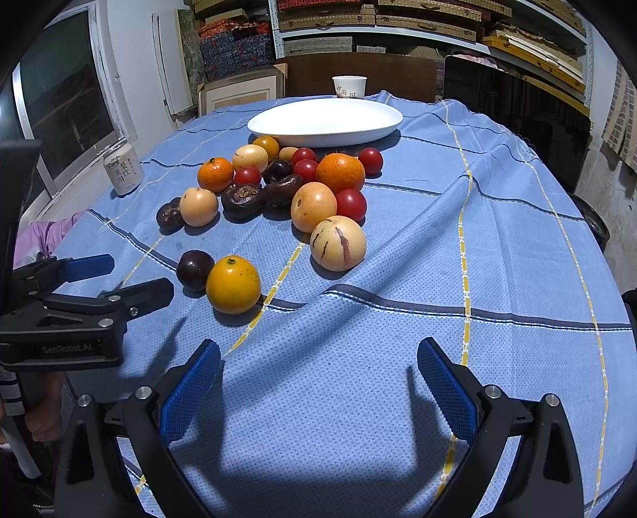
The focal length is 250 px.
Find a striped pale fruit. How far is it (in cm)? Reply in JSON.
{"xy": [337, 242], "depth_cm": 15.8}
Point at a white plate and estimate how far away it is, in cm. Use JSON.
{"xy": [313, 123], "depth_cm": 38.9}
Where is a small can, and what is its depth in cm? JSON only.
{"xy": [122, 166], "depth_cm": 28.3}
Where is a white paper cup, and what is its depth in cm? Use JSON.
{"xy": [350, 87], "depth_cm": 39.5}
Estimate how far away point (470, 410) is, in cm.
5.8
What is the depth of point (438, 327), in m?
0.141
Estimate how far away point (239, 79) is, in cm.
109.2
